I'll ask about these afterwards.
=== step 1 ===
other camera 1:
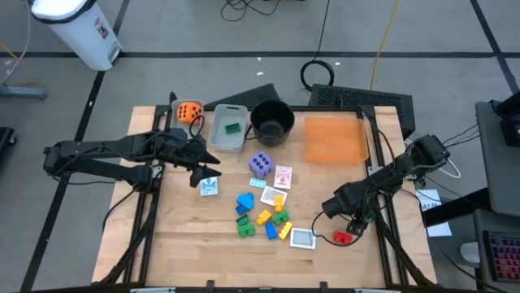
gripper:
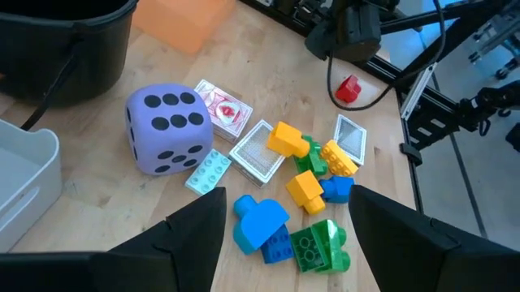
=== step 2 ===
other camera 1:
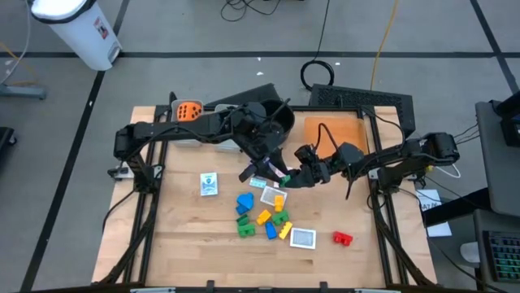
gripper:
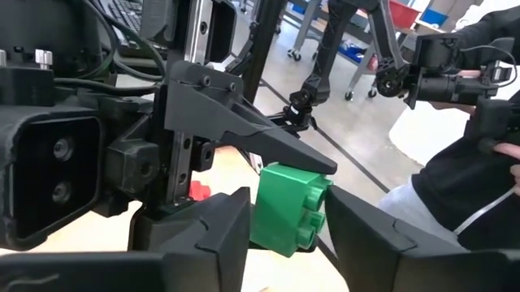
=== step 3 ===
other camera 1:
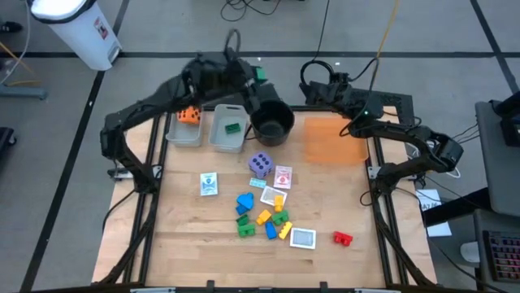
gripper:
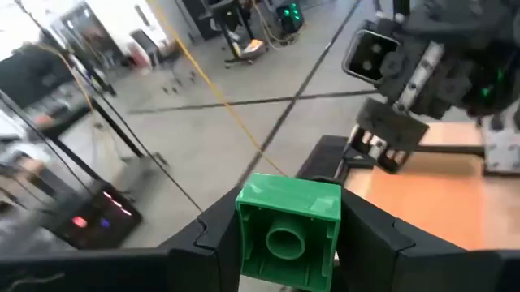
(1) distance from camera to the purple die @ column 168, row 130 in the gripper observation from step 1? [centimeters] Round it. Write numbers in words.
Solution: Twenty-six centimetres
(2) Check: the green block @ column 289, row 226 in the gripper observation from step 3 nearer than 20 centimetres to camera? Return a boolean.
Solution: True
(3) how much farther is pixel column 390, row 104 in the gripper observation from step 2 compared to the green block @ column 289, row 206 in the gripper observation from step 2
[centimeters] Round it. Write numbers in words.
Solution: Three hundred ninety-four centimetres
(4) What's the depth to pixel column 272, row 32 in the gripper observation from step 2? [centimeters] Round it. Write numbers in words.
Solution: Fifty-one centimetres
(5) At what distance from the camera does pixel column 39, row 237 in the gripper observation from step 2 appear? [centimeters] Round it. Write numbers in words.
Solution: Ten centimetres
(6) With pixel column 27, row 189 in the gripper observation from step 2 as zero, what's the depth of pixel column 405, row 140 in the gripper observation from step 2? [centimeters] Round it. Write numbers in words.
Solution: Two hundred ninety-six centimetres
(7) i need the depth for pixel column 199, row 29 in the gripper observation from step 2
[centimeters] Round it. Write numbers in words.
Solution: Fourteen centimetres
